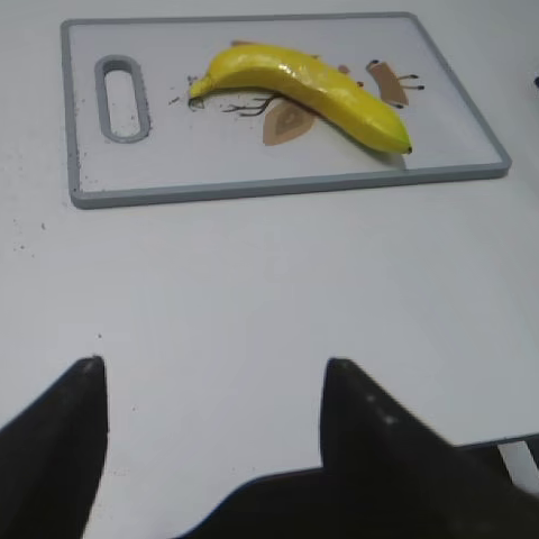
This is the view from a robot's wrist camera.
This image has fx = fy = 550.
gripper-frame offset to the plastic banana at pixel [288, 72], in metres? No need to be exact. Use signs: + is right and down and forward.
(0.06, -0.05, 0.39)
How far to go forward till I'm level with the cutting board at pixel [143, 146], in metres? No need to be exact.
0.35
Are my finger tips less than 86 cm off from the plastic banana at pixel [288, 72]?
yes
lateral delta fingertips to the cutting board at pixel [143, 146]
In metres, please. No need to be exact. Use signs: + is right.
-0.06
